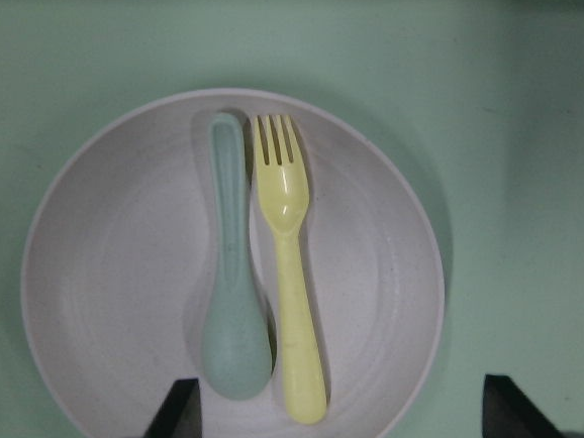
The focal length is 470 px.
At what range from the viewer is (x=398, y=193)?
22.3cm

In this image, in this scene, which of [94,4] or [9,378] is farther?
[9,378]

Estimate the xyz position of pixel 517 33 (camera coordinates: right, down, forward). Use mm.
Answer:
(110, -90, 226)

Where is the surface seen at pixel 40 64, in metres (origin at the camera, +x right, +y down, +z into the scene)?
(-0.118, -0.073, 0.223)

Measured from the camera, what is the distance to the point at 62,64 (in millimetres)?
224

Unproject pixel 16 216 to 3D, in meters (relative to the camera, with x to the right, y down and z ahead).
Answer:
(-0.134, -0.001, 0.232)

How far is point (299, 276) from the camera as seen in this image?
228 mm

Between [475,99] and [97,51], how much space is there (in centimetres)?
18.3

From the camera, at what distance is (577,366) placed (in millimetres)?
247

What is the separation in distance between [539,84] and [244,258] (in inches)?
6.66

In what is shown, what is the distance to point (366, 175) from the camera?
8.86 inches

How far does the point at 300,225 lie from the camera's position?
0.23m

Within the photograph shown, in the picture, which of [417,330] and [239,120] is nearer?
[239,120]

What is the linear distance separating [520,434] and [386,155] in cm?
14.4

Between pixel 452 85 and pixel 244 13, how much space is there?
0.348 feet

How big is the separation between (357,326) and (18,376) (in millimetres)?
176

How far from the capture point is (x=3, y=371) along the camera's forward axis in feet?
0.79

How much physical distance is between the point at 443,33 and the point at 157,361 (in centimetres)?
21.6

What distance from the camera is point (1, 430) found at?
0.810 feet

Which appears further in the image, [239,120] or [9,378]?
[9,378]

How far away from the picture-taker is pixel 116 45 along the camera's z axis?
22.3cm
